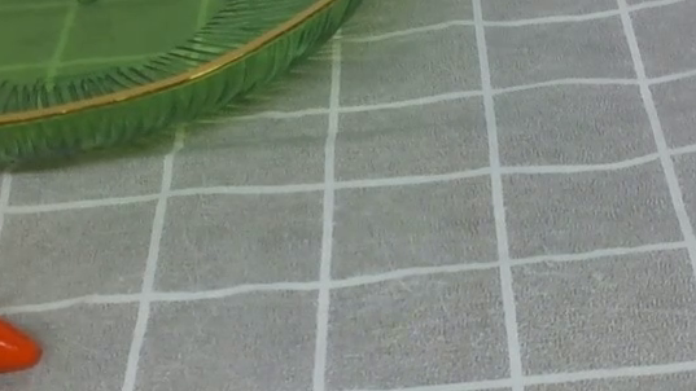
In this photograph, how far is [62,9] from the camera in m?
0.440

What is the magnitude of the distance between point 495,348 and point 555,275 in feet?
0.095

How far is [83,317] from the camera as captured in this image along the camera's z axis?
0.312m

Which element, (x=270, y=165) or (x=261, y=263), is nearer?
(x=261, y=263)

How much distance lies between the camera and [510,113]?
354mm

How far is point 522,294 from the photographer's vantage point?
29.7 cm

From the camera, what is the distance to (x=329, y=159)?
0.349m

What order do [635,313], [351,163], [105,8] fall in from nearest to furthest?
[635,313]
[351,163]
[105,8]

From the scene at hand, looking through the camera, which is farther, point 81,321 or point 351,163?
point 351,163

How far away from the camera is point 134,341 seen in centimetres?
30.3

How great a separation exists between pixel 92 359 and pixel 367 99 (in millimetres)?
123

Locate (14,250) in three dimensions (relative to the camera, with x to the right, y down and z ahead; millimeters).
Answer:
(-94, 16, 337)

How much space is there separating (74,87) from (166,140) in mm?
53

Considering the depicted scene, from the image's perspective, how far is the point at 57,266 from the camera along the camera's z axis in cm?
32.9

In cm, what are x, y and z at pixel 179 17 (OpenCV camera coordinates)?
(-6.0, -6.4, 42.7)

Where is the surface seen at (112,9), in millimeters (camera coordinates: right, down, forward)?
(-86, -68, 436)

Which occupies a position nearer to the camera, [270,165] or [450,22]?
[270,165]

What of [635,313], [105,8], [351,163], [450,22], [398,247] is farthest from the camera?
[105,8]

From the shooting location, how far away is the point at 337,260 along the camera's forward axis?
0.316m

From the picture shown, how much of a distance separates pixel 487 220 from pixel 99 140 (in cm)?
11.7

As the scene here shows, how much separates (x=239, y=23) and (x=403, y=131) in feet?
0.300

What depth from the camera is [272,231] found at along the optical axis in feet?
1.075

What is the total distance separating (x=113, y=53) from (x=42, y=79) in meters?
0.026
